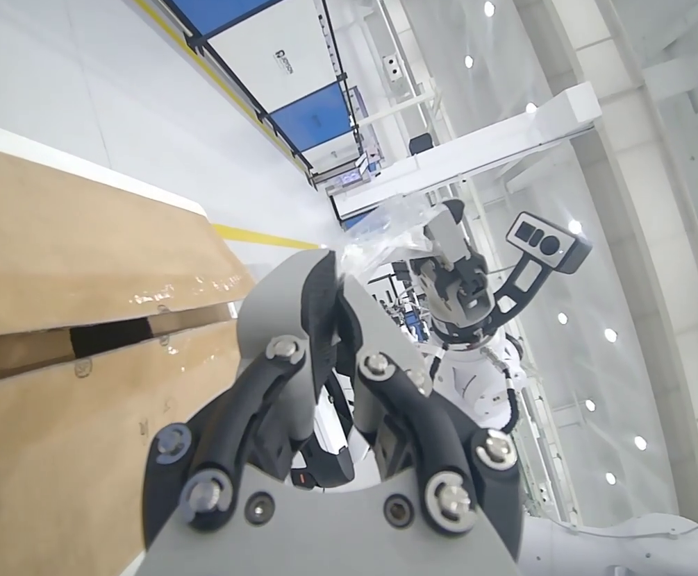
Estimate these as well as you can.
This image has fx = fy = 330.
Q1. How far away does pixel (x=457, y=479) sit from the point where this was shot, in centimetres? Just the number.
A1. 6

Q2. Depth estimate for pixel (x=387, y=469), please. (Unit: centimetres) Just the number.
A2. 8

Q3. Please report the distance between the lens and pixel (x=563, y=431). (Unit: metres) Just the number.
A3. 6.80

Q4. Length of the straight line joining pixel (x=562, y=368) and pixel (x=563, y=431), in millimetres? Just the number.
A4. 1299

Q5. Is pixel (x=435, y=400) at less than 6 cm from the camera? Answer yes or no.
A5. No

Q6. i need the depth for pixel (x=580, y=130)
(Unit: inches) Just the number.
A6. 177

